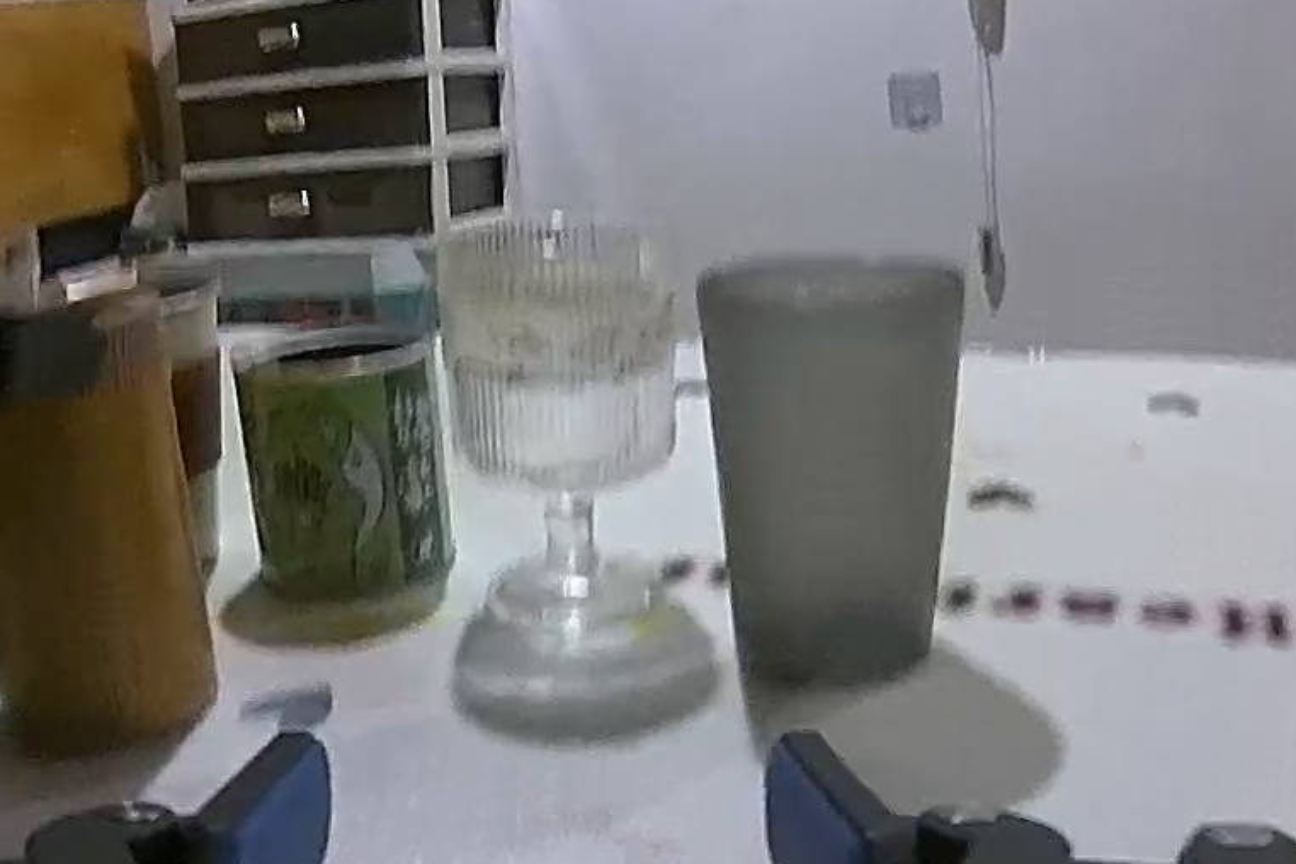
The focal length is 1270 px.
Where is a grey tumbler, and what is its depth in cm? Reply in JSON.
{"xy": [829, 358], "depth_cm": 31.8}
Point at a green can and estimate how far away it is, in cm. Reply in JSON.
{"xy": [337, 410], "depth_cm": 41.2}
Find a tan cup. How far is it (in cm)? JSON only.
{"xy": [72, 495], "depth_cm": 31.3}
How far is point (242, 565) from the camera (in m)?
0.470
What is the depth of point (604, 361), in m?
0.366
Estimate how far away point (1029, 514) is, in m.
0.458
